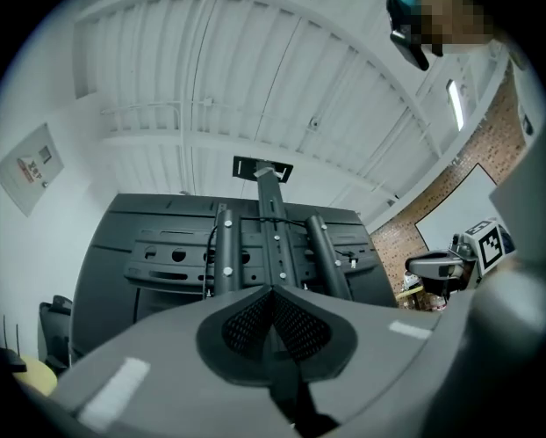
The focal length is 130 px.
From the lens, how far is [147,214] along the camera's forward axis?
1.106 feet

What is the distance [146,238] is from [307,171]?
6.710 ft

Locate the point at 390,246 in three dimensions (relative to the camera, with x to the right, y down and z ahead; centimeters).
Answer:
(295.3, 68.5, 267.9)

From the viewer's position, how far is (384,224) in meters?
2.88

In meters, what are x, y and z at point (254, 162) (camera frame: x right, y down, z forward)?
(-0.076, -0.231, 0.511)

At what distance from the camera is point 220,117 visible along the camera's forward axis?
1151mm

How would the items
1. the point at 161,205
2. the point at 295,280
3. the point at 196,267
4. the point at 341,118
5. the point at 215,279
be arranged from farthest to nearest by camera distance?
1. the point at 341,118
2. the point at 161,205
3. the point at 295,280
4. the point at 196,267
5. the point at 215,279

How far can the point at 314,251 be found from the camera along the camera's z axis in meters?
0.29

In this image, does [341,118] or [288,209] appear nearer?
[288,209]

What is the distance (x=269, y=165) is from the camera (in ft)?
1.62

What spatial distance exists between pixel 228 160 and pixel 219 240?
1.65 metres

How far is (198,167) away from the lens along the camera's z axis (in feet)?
5.17

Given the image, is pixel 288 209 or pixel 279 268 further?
pixel 288 209

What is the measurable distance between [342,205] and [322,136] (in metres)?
1.72

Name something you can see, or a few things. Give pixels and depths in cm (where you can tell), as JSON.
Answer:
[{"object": "thin black cable", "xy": [207, 259]}, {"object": "mount rails", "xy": [268, 233], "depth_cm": 31.2}]

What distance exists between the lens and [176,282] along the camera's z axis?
19.6cm

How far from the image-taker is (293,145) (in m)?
1.56

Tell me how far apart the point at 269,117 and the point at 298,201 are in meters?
1.55
